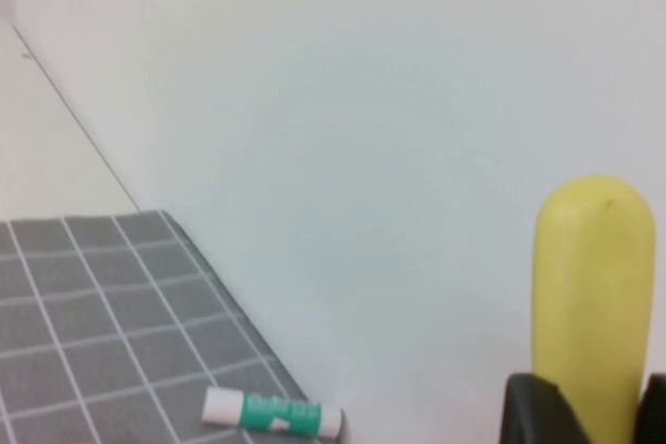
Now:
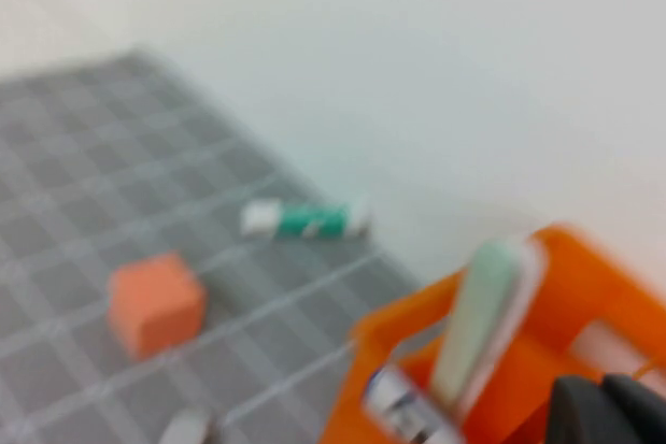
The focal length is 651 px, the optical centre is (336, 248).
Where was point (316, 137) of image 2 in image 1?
[300, 325]
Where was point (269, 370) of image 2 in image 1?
out of view
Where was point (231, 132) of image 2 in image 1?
[221, 308]
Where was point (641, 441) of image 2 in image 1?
on the gripper
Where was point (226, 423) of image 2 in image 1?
out of view
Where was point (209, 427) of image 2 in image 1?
out of view
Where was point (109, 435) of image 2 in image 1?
out of view
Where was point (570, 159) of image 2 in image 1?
hidden
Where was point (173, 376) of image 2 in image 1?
out of view
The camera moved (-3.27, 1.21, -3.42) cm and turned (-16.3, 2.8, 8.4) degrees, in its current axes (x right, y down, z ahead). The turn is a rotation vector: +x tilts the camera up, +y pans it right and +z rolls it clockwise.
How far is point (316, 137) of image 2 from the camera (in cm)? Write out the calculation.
Match in image 1: (300, 325)
Lens distortion: small
With the camera's turn undone = (300, 325) rotated by (16.3, -2.8, -8.4) degrees = (266, 146)
Disparity in x = 266 - 316 = -50 px
Pixels from centre = 266 - 336 = -70 px
Depth = (focal length * move right - pixels from centre * move ahead) / disparity = (651 * (-3.27) - (-70) * (-3.42)) / (-50) = (-2128.77 - 239.4) / (-50) = -2368.17 / (-50) = 47.4 cm
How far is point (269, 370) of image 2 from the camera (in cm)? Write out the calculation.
Match in image 1: out of view, so can't triangulate
Estimated depth: about 38.2 cm
